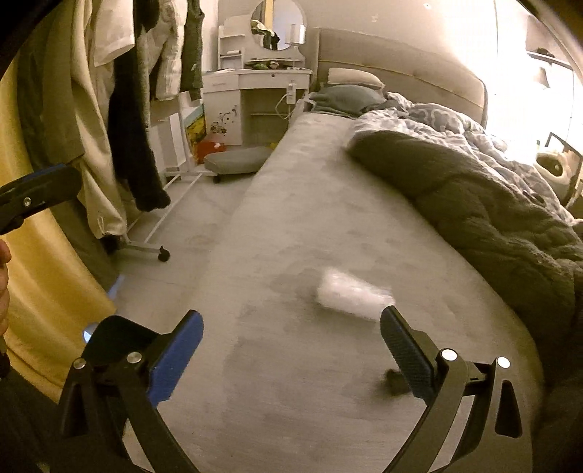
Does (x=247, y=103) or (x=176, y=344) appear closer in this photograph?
(x=176, y=344)

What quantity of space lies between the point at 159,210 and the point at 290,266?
103.8 cm

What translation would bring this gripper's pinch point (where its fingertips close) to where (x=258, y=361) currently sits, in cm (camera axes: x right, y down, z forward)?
(-2.6, 5.4, 2.6)

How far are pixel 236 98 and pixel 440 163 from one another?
1.48 m

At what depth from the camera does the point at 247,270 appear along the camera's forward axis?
227 millimetres

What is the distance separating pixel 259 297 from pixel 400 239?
191 millimetres

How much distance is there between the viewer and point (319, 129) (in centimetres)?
65.4

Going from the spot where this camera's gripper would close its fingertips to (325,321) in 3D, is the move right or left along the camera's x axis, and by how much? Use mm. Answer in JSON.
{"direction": "right", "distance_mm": 29}

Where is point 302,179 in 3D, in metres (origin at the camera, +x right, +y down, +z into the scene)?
(0.020, -0.115, 0.381)

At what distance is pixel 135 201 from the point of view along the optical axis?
0.56 metres

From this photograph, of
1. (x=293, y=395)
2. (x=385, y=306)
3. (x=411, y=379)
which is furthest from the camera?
(x=385, y=306)

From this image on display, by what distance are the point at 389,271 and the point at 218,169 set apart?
119.9cm

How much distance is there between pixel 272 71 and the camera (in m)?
1.15

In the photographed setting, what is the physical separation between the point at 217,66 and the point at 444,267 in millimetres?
1918

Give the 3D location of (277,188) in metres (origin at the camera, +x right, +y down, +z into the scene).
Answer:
(-0.023, -0.093, 0.360)

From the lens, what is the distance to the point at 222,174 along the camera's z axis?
132.5cm

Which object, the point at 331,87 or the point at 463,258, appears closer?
the point at 463,258

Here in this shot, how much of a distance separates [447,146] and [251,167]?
1.07 metres

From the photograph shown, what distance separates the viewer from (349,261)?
23.8cm

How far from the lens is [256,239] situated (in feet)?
0.86

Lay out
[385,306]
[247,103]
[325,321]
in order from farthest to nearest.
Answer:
[247,103]
[325,321]
[385,306]

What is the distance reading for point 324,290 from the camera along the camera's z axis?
0.18 meters

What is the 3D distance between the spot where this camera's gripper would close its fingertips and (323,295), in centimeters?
5.4

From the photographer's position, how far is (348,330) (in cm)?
17.6

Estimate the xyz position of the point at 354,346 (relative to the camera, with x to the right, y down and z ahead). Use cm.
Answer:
(5.2, 8.4, 16.5)

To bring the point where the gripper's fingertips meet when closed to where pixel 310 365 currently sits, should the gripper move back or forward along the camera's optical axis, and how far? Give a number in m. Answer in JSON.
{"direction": "forward", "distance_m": 0.025}

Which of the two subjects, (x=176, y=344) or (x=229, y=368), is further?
(x=229, y=368)
